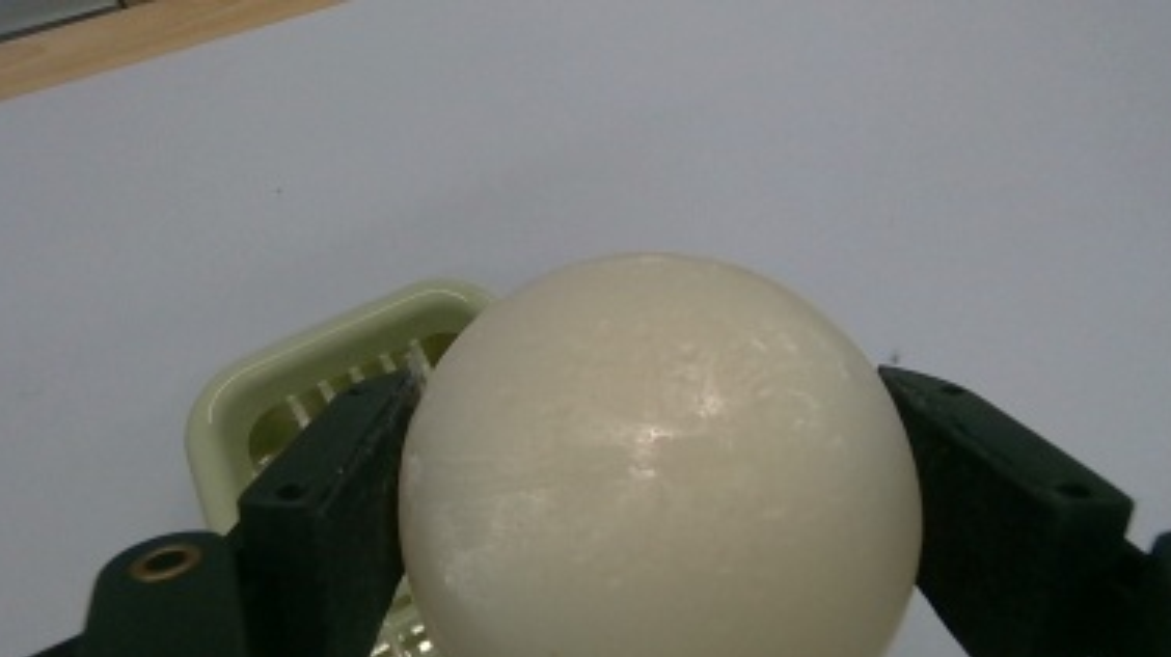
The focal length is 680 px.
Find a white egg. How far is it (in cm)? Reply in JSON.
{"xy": [661, 493], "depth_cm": 7.2}
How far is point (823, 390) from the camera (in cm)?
7.9
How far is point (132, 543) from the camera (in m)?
0.182
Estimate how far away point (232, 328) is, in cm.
21.2
